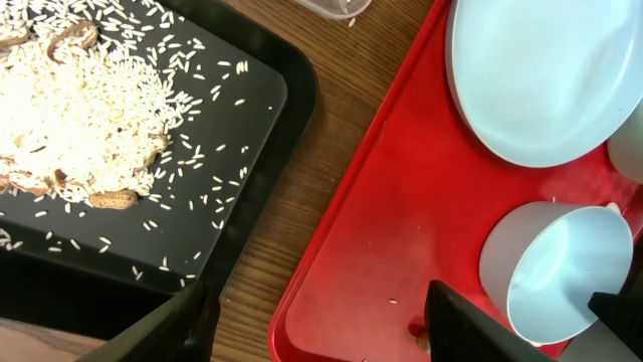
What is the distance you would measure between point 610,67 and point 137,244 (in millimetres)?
373

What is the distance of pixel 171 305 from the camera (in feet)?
0.246

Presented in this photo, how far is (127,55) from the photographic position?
0.577ft

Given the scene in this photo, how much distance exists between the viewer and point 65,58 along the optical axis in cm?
16.7

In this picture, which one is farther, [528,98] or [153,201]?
[528,98]

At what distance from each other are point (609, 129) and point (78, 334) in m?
0.385

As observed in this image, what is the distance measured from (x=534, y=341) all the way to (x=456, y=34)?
0.258 metres

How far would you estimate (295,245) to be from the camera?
237 millimetres

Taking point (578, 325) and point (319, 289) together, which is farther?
point (578, 325)

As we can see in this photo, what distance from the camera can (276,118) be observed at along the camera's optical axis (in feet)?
0.676

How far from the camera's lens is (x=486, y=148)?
0.834ft

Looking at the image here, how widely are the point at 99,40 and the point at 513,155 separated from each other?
28.1 centimetres

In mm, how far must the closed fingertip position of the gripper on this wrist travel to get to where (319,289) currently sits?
161

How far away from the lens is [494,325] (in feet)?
0.216

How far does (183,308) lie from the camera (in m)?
0.075

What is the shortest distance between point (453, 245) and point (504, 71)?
0.460 feet

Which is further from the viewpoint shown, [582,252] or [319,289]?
[582,252]

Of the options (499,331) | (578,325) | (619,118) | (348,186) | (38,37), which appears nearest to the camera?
(499,331)

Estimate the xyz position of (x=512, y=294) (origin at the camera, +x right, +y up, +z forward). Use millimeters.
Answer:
(177, -104, 299)

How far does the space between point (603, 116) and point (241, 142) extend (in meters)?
0.282

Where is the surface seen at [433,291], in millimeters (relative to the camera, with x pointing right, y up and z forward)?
(30, -30, 89)

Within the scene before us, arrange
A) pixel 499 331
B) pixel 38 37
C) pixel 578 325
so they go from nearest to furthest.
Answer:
pixel 499 331
pixel 38 37
pixel 578 325

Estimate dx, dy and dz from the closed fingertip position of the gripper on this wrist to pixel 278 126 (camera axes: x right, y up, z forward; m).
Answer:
(-0.026, 0.069, 0.110)

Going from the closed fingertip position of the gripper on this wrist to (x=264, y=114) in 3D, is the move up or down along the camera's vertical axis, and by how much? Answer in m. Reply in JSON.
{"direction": "up", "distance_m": 0.076}

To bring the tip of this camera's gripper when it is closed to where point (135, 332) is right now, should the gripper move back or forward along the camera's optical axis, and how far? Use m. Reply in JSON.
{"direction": "back", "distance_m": 0.032}

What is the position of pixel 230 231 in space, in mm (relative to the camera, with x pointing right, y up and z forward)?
(-60, -33, 215)

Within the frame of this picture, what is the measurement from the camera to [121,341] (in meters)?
0.060
